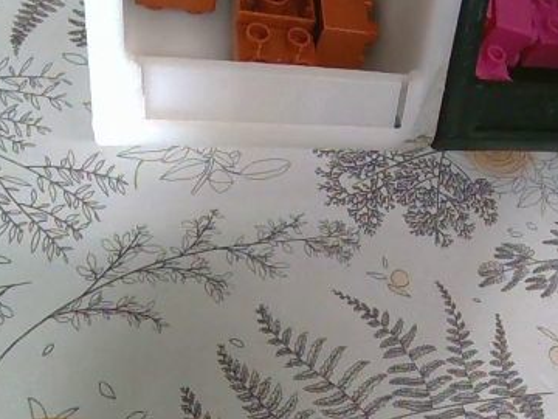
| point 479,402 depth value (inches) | 8.5 |
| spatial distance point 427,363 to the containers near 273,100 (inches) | 4.4 |
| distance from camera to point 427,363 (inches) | 8.6 |
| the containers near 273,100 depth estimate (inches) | 8.2 |
